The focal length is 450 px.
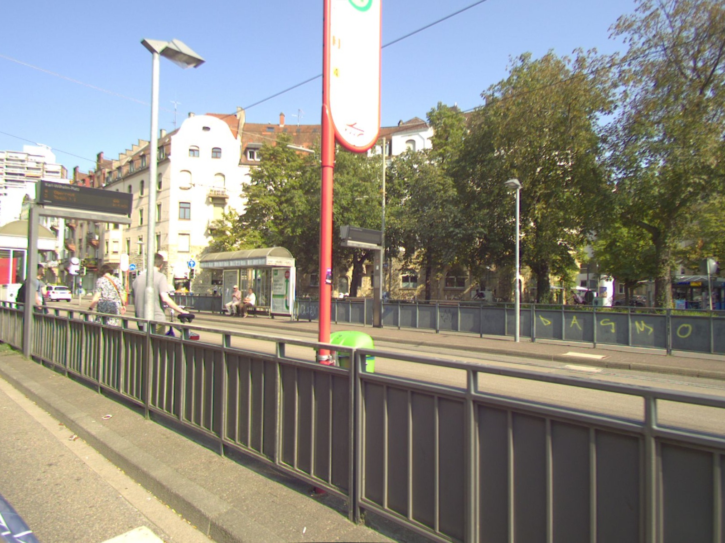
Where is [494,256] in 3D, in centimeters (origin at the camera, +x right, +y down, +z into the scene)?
(746, -81, 2605)

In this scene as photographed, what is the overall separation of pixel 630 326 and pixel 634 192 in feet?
35.1

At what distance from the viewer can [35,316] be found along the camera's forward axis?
7.61 meters

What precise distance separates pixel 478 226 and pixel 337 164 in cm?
1910

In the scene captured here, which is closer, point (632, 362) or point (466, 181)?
point (632, 362)

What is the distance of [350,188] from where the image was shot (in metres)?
28.2

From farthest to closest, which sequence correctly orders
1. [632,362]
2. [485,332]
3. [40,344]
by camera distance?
[485,332] > [632,362] > [40,344]

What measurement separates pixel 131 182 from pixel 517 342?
5701 centimetres

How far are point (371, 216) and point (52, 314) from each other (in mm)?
21855

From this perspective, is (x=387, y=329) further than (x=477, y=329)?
Yes

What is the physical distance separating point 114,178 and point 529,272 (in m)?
55.1

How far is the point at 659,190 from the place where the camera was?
15.4 metres

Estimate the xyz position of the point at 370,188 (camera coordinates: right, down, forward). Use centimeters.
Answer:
(54, -551, 3064)

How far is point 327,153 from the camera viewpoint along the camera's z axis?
2894 mm

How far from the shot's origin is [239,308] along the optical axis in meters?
19.3

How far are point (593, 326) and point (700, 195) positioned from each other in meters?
8.11

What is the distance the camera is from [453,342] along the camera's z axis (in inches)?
450

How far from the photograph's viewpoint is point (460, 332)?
12971mm

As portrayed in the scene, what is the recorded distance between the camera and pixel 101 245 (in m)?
62.5

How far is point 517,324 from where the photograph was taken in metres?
11.8

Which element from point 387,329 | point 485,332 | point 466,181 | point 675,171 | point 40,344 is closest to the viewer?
point 40,344

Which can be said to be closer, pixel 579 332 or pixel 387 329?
pixel 579 332

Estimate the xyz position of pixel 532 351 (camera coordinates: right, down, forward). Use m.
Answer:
(3.60, 1.66, 9.76)
